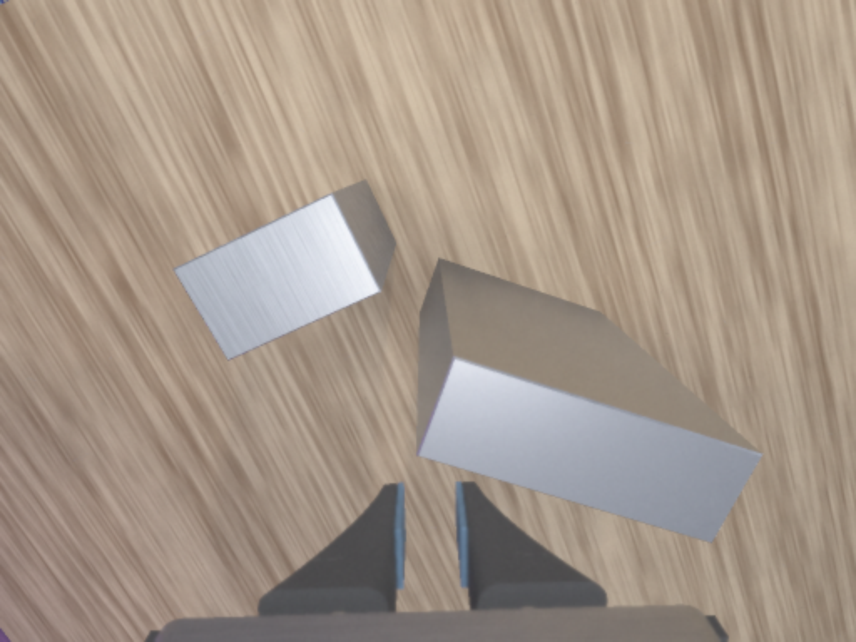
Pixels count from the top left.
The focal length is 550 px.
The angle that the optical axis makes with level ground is 73 deg.
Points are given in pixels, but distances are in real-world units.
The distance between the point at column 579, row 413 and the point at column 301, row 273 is 0.13 meters.
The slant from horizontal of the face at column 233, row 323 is 0 deg.
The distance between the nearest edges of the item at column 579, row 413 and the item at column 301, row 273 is 0.03 meters.
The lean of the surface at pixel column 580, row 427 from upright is 90 deg.
